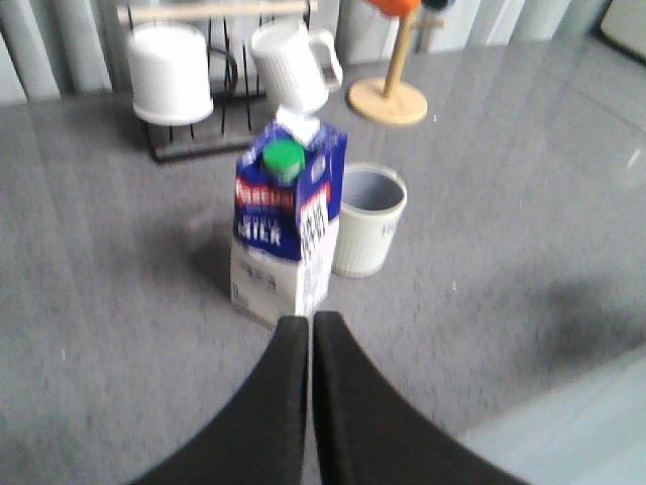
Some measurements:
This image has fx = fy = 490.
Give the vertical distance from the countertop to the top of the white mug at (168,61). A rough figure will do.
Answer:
about 0.15m
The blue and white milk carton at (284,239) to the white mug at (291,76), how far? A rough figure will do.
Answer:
about 0.30m
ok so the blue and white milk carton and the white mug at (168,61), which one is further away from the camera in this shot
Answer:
the white mug
